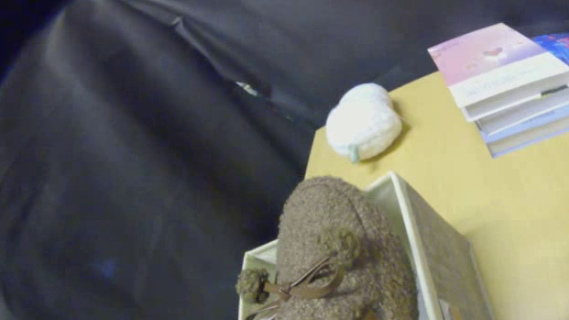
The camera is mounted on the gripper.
The actual distance between the spot at pixel (502, 233) and the spot at pixel (165, 317) is close to 57 centimeters.
The camera sees the spot at pixel (225, 294) at a depth of 56 centimeters.
The distance from the camera to the spot at pixel (209, 270) is 57 centimeters.
The spot at pixel (395, 63) is farther from the camera than the spot at pixel (532, 86) by 48 centimeters.
Comparing the spot at pixel (467, 71) and the spot at pixel (165, 317), the smaller distance from the camera belongs to the spot at pixel (467, 71).
Taking depth into account, the spot at pixel (225, 294) and the spot at pixel (532, 86) are 67 centimeters apart.
